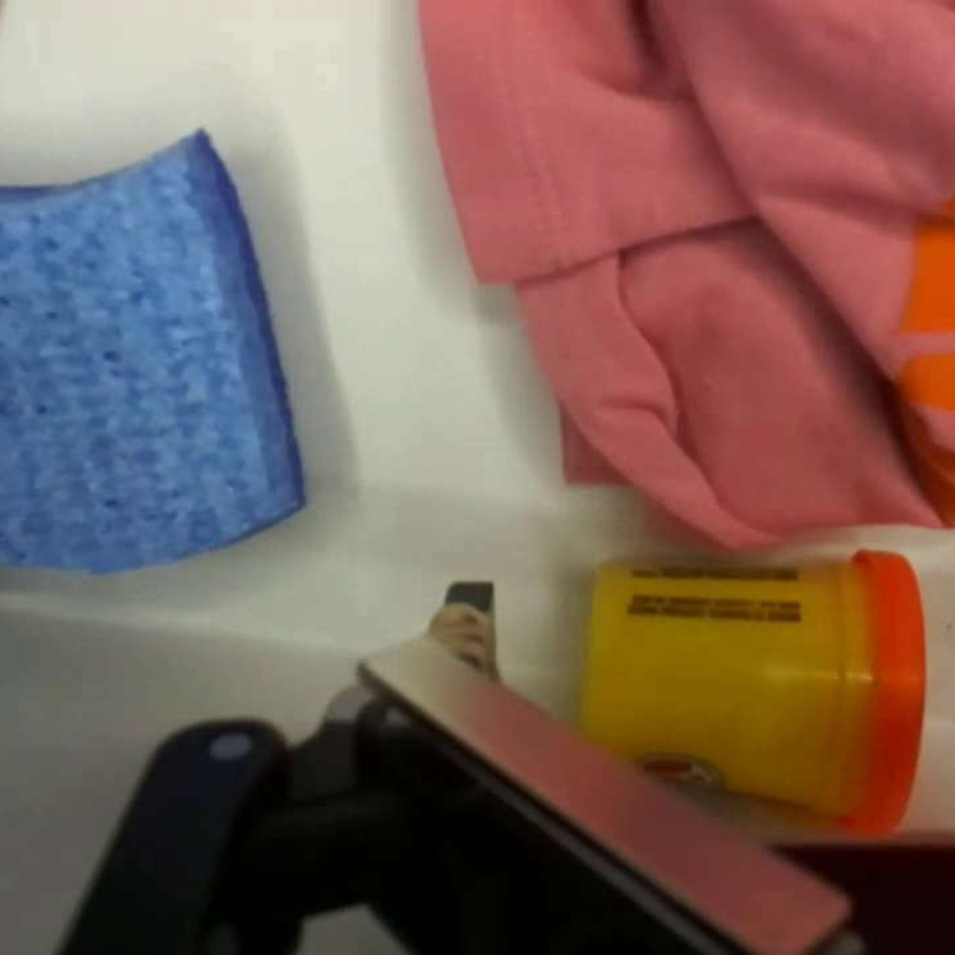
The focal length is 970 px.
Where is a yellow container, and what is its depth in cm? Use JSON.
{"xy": [722, 689], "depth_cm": 16.6}
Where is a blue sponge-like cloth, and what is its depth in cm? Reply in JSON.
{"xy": [12, 358], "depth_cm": 15.5}
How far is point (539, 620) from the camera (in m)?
0.198
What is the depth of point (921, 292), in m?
0.148
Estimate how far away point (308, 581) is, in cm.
19.3
